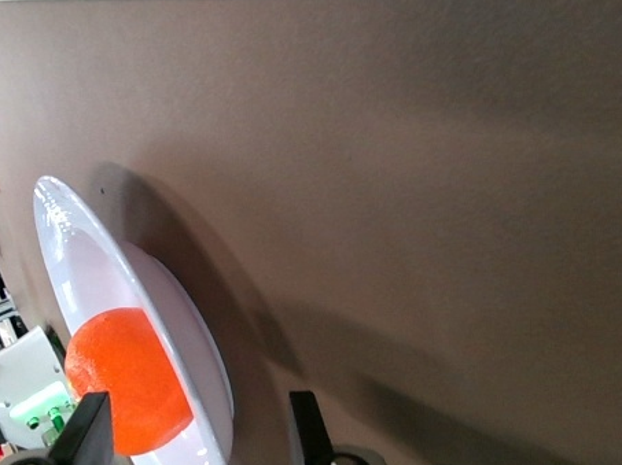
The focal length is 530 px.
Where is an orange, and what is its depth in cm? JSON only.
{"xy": [128, 379], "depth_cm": 23.6}
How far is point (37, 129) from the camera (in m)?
0.397
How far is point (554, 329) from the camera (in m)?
0.099
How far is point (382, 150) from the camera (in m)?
0.119
